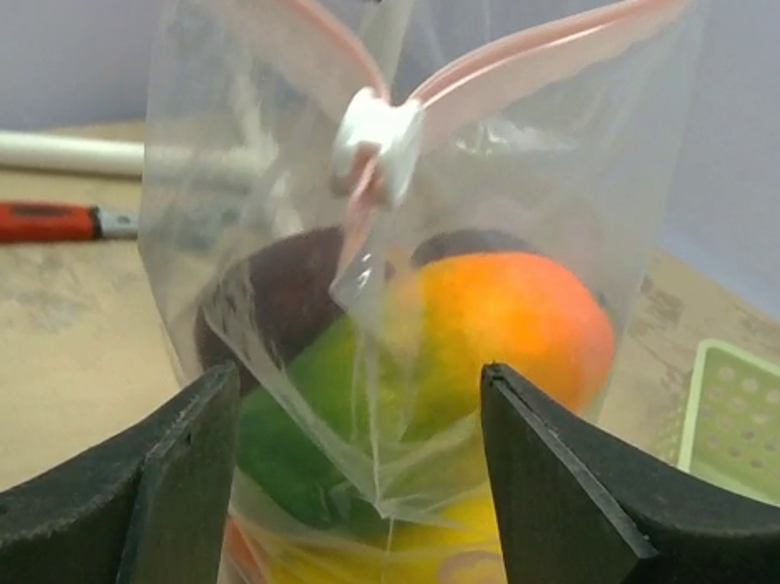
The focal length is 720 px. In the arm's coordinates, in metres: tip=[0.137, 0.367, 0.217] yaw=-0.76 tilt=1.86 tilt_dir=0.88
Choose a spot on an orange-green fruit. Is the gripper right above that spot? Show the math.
Orange-green fruit: at (372, 458)
Spot straight below the gripper: (359, 389)
Offset right in the picture ≈ 0.010 m
Offset up in the picture ≈ 0.011 m, after correcting for the viewing angle (in raw pixels, the point is below the landing spot)
Picture right, in the arm's axes = (cos(yaw), sin(yaw)) = (cos(-0.76), sin(-0.76)) = (0.725, -0.689)
Picture up, in the arm's axes = (-sin(yaw), cos(yaw)) = (0.689, 0.725)
Move = offset right × picture right + offset up × picture up = 0.010 × (0.725, -0.689) + 0.011 × (0.689, 0.725) = (0.015, 0.001) m
Goal = tip + move = (0.137, 0.367) + (0.015, 0.001) = (0.152, 0.368) m
Distance to move = √(0.015² + 0.001²) = 0.015 m
Lined up (within 0.02 m)? 0.015 < 0.02, so yes
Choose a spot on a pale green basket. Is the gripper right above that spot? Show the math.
Pale green basket: at (772, 438)
Spot straight below the gripper: (359, 389)
Offset right in the picture ≈ 0.295 m
Offset up in the picture ≈ 0.211 m, after correcting for the viewing angle (in raw pixels, the point is below the landing spot)
Picture right, in the arm's axes = (cos(yaw), sin(yaw)) = (cos(-0.76), sin(-0.76)) = (0.725, -0.689)
Picture up, in the arm's axes = (-sin(yaw), cos(yaw)) = (0.689, 0.725)
Move = offset right × picture right + offset up × picture up = 0.295 × (0.725, -0.689) + 0.211 × (0.689, 0.725) = (0.359, -0.050) m
Goal = tip + move = (0.137, 0.367) + (0.359, -0.050) = (0.496, 0.317) m
Distance to move = √(0.359² + (-0.050)²) = 0.362 m
Lined up (within 0.02 m)? 0.362 ≥ 0.02, so no
